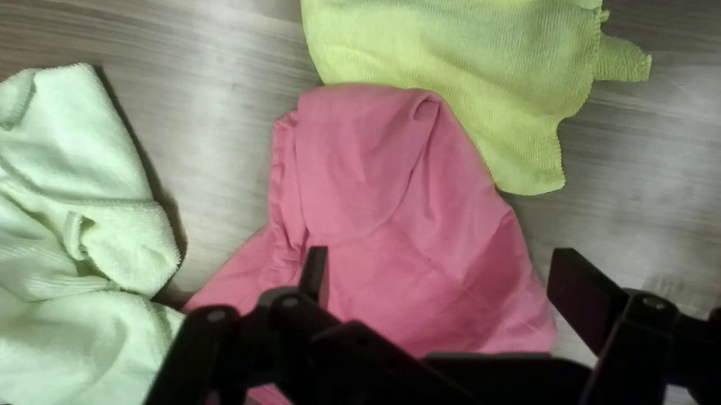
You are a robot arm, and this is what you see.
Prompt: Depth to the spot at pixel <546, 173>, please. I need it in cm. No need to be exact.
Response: 30 cm

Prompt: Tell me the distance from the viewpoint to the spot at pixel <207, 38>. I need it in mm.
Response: 280 mm

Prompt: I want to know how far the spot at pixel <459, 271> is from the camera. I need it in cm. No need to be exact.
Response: 31 cm

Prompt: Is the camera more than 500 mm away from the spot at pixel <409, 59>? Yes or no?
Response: No

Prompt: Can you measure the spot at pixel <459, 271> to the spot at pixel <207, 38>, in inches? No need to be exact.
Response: 10 in

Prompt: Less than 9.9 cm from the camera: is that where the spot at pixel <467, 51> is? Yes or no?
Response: No

